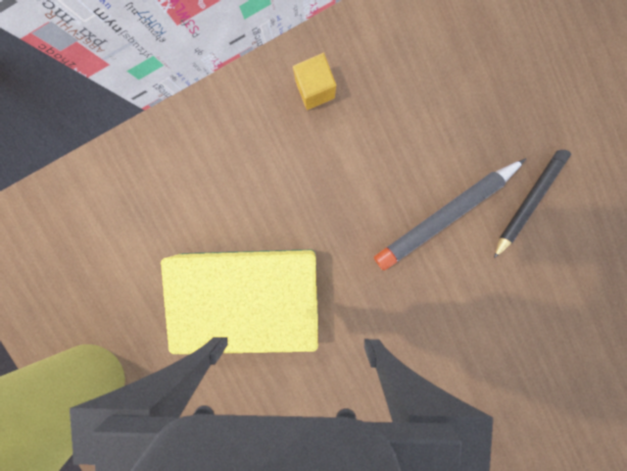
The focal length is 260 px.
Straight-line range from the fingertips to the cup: 18 centimetres.
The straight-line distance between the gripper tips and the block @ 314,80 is 17 centimetres.
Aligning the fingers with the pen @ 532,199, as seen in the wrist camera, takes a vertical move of 7 centimetres up.
